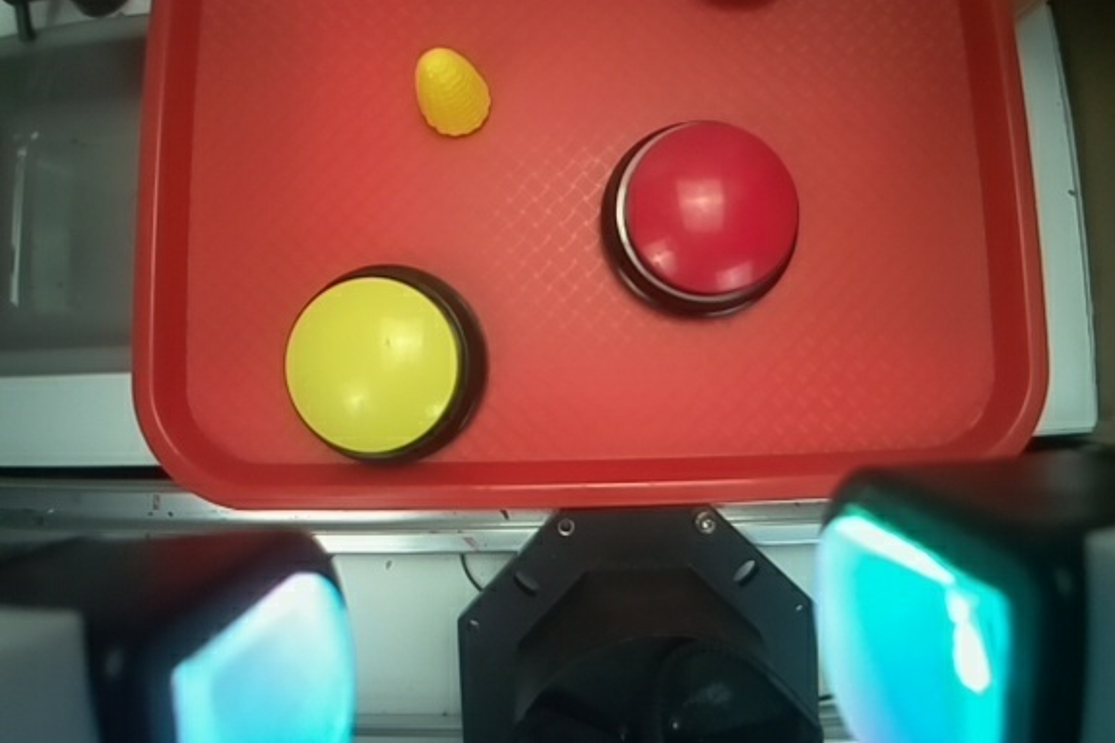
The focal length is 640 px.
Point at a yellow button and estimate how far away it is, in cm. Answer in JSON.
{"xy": [379, 365], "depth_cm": 25.1}
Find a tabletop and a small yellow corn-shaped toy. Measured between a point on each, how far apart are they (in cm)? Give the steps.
Tabletop: at (398, 619), depth ~ 28.3 cm
Small yellow corn-shaped toy: at (452, 94), depth ~ 26.7 cm
Offset in the image plane ~ 23.1 cm
Depth offset = 28.3 - 26.7 = 1.6 cm
Straight-line distance = sqrt(offset in the image plane**2 + depth offset**2) = sqrt(23.1**2 + 1.6**2) = 23.2 cm
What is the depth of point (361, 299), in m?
0.26
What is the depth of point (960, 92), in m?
0.30
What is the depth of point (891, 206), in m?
0.30
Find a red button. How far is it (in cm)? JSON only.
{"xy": [710, 216], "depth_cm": 26.0}
